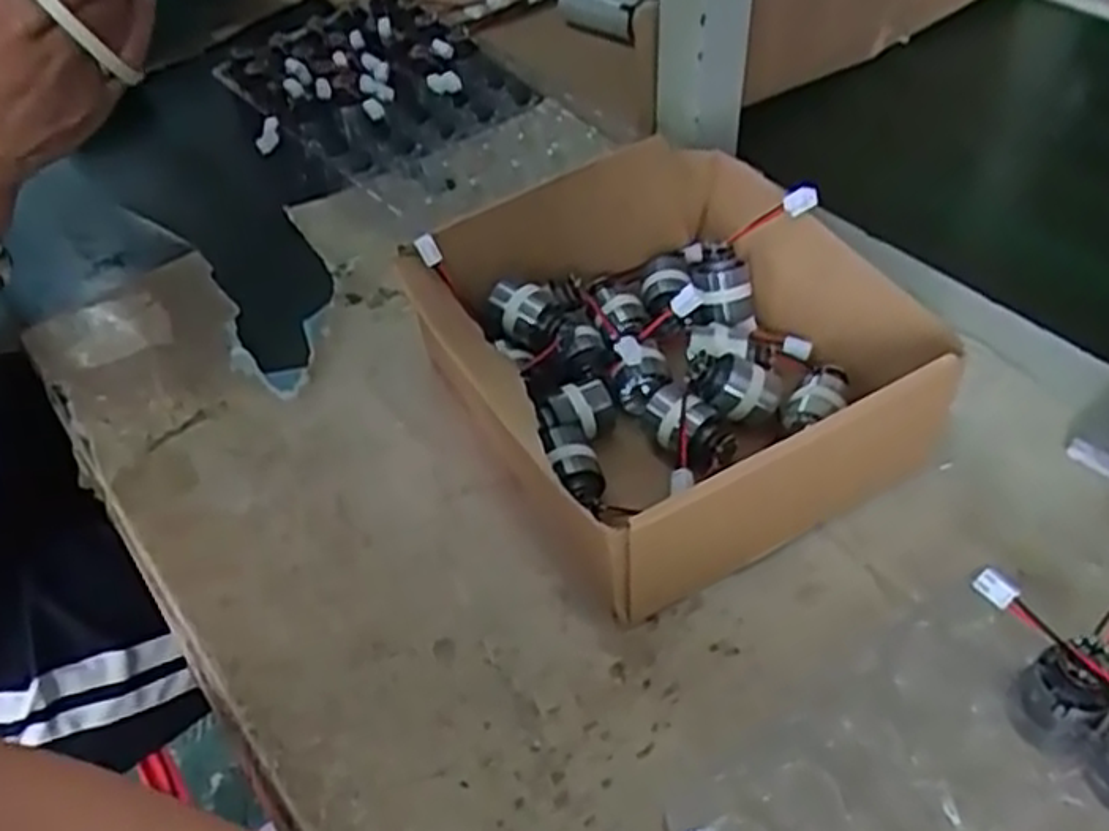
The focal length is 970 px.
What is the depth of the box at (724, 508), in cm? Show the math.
Endpoints: (542, 530), (930, 309)
Actual size ≈ 22.2 cm
Apparent size = √((930 − 542)² + (530 − 309)²) = 447 px
Depth = focal length × actual size / apparent size = 970 × 22.2 / 447 = 48.2 cm
